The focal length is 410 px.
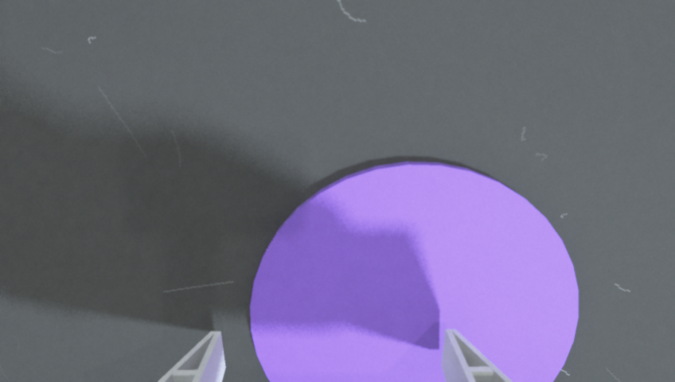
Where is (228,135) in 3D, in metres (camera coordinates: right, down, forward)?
(-0.029, -0.015, 0.109)

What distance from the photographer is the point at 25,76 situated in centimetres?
10.7

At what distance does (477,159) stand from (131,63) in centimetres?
9.3

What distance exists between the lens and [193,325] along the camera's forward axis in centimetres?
12.5

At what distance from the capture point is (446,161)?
0.360ft

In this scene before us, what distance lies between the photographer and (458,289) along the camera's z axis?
0.115 meters

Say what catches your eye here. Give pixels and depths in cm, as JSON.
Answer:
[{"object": "coaster", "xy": [412, 280], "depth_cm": 11.5}]

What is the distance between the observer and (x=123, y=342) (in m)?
0.128

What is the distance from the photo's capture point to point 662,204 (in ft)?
0.366

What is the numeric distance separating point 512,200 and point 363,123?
44 millimetres

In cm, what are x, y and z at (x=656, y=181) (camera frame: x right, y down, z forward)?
(8.5, -0.2, 11.0)

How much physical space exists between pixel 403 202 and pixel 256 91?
0.157ft

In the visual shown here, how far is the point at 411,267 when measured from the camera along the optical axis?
114 millimetres

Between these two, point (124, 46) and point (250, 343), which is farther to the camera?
point (250, 343)

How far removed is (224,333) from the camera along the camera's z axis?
0.126m

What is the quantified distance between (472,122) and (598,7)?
0.039 metres
